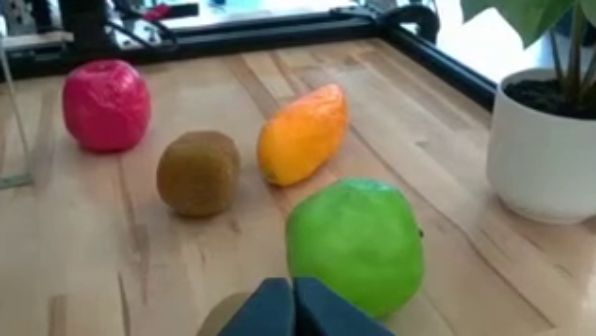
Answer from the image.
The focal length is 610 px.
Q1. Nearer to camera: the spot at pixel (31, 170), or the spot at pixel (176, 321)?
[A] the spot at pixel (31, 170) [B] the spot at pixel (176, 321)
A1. B

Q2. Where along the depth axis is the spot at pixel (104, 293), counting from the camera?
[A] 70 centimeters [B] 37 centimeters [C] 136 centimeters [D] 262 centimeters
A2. B

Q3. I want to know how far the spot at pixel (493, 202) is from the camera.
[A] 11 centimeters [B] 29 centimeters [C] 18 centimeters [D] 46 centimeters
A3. D

